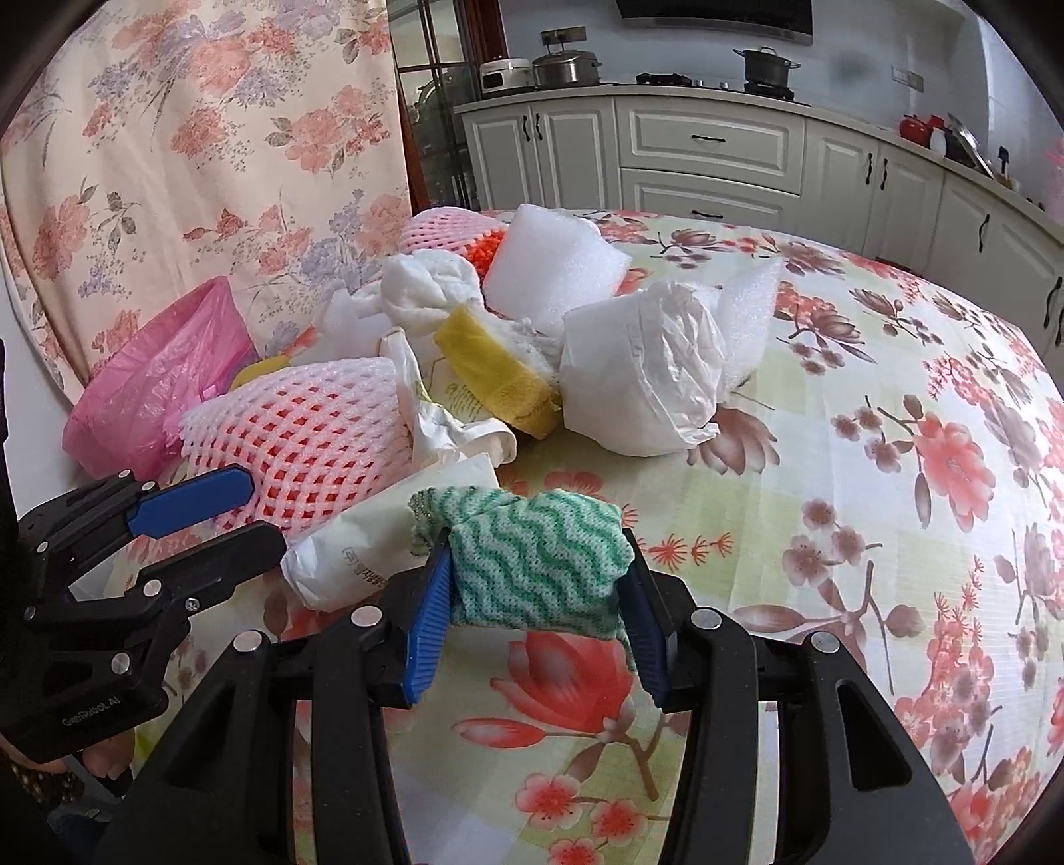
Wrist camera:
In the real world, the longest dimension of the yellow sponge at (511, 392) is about 70 millimeters.
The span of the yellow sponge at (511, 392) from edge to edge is 22 millimeters.
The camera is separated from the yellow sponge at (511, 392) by 161 millimeters.
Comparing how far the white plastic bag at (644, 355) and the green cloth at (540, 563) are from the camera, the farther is the white plastic bag.
